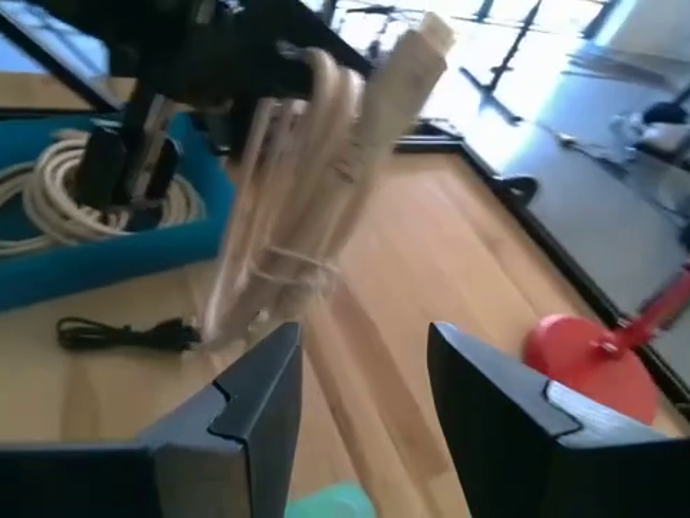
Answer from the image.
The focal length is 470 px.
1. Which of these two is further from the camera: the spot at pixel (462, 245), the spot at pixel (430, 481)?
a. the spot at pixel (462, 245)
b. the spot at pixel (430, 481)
a.
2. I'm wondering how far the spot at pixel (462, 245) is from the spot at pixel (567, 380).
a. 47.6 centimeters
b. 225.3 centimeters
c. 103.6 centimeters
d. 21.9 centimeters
d.
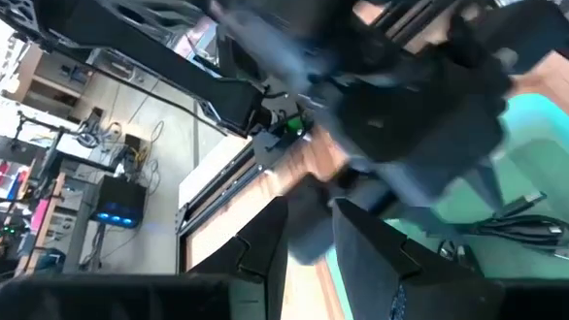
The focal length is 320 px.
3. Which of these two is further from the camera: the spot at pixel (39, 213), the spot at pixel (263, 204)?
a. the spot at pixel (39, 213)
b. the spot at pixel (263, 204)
a.
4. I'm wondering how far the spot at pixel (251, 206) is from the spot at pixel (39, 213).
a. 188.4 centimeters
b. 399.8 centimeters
b.
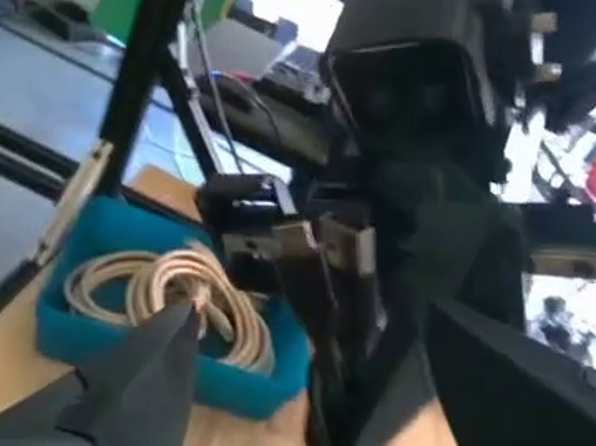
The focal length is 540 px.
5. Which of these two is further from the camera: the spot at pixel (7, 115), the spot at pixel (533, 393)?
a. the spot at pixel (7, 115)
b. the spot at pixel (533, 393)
a.
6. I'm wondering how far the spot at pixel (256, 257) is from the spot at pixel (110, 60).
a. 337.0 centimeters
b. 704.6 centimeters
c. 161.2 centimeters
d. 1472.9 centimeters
a.
